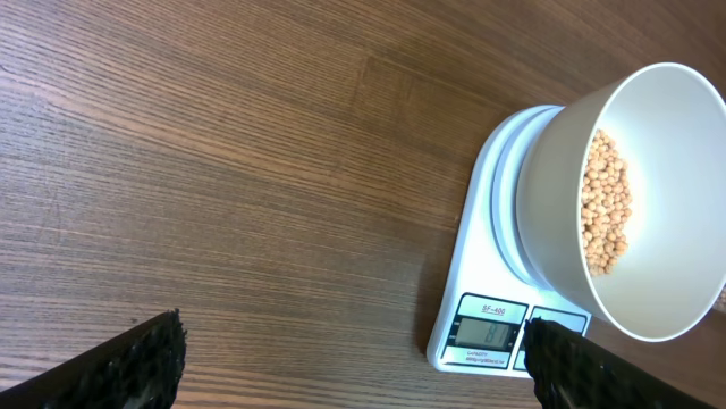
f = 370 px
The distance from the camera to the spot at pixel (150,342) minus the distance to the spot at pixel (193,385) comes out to -13.3cm.
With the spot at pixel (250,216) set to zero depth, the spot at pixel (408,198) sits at 4.1cm.
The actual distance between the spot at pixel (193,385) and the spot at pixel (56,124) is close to 16.0cm.
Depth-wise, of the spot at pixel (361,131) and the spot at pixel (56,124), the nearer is the spot at pixel (56,124).
